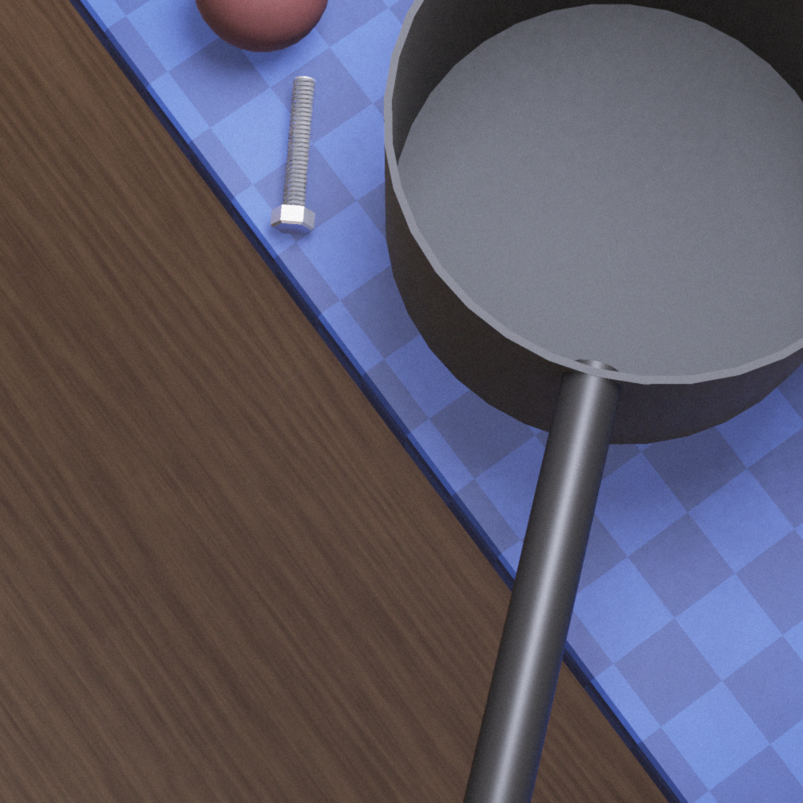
Measured from the camera, the bolt seen at (297,162) is 0.92 metres away.
Measured from the camera, point (271,622) is 1.65 metres away.
Measured from the camera, point (438,16) is 0.87 metres away.
Measured from the camera, point (441,140) is 0.93 metres away.
